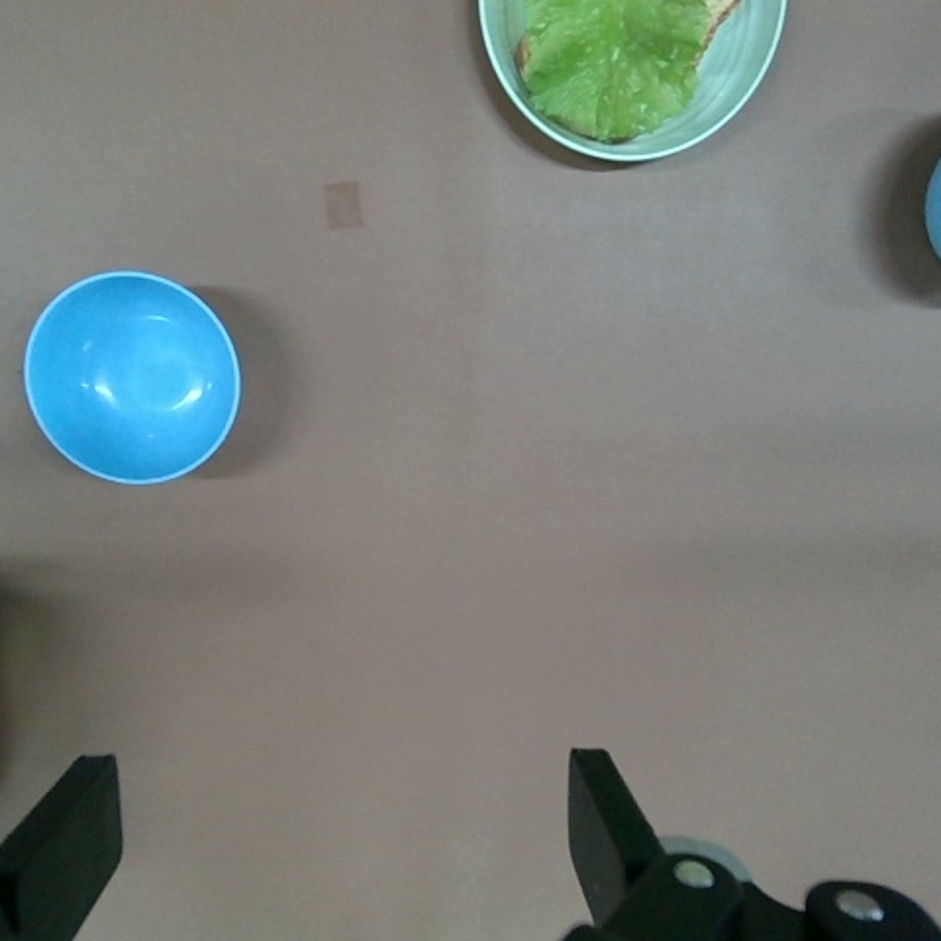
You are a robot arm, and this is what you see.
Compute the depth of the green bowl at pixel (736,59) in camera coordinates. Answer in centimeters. 50.9 cm.
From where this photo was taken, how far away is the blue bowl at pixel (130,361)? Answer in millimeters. 529 mm.
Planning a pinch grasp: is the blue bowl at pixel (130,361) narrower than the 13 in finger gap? Yes.
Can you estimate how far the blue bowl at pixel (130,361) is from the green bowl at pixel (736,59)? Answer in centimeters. 46.2 cm.
